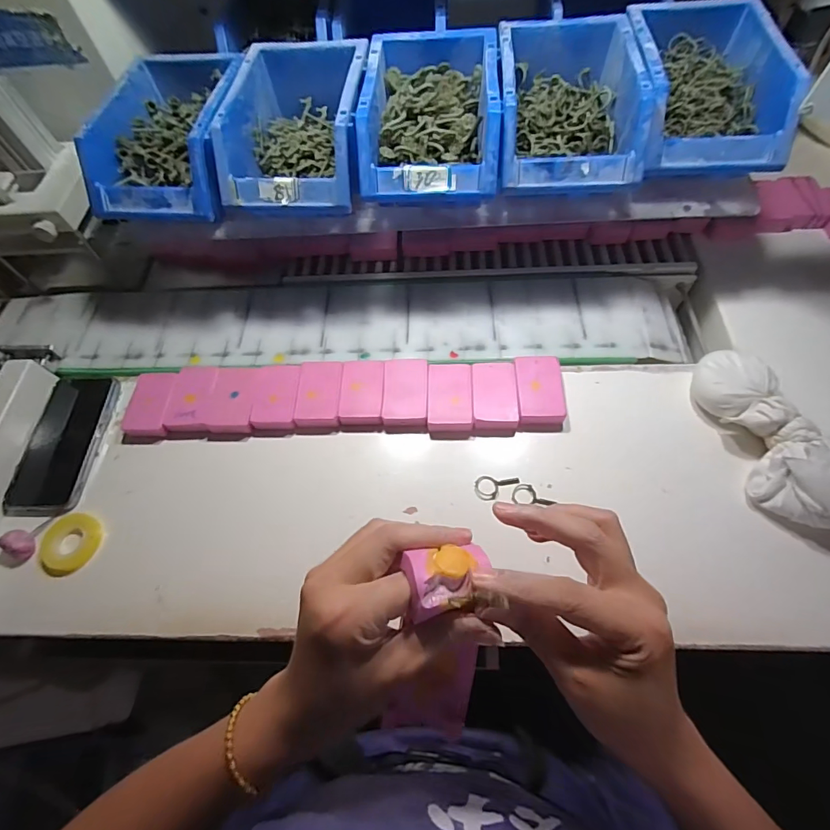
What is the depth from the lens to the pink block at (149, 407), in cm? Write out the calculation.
Edge pixels: (154, 373), (141, 440)
Physical size parallel to the image plane: about 7.0 cm
Apparent size = sqrt((154 - 141)^2 + (440 - 373)^2) = 68 px
Focal length: about 430 px
Depth = focal length * physical size / apparent size = 430 * 7.0 / 68 = 44.3 cm
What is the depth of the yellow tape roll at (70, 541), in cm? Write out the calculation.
Edge pixels: (38, 545), (101, 545)
Physical size parallel to the image plane: about 5.8 cm
Apparent size = 101 - 38 = 63 px
Depth = focal length * physical size / apparent size = 430 * 5.8 / 63 = 39.6 cm
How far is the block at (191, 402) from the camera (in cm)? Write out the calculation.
Edge pixels: (196, 367), (183, 436)
Physical size parallel to the image plane: about 7.4 cm
Apparent size = sqrt((196 - 183)^2 + (436 - 367)^2) = 70 px
Depth = focal length * physical size / apparent size = 430 * 7.4 / 70 = 45.5 cm
